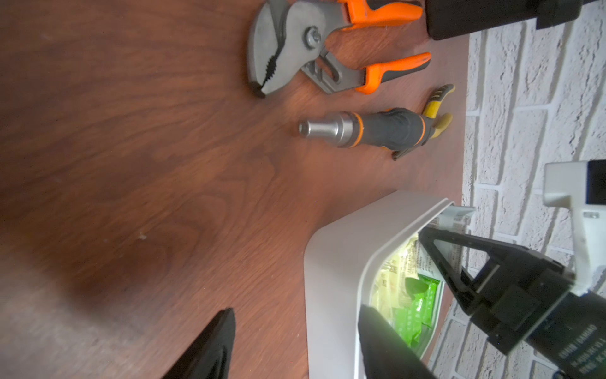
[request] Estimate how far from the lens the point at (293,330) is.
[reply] The depth is 18.1 centimetres.
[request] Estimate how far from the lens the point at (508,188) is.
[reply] The depth is 47.2 centimetres.
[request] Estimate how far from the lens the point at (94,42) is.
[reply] The depth is 7.7 centimetres.
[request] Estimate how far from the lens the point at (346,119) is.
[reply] The depth is 14.6 centimetres.
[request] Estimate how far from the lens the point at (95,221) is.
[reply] The depth is 8.6 centimetres.
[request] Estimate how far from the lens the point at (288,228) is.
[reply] The depth is 15.6 centimetres.
